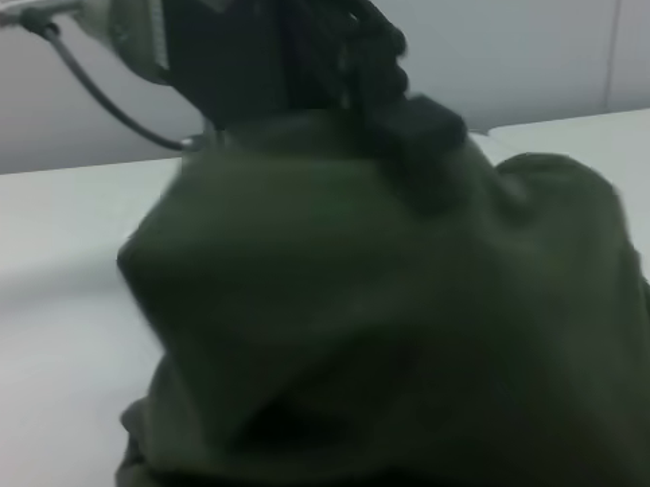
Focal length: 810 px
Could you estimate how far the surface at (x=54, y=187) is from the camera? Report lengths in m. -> About 0.701 meters.
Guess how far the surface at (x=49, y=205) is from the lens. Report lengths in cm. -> The camera is 65.8 centimeters from the surface at (x=49, y=205).
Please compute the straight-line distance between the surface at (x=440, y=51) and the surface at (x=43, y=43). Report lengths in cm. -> approx 41.0 centimeters
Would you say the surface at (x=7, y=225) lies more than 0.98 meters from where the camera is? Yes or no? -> no
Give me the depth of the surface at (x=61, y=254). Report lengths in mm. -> The depth is 565 millimeters.
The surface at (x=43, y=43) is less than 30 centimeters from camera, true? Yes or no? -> no
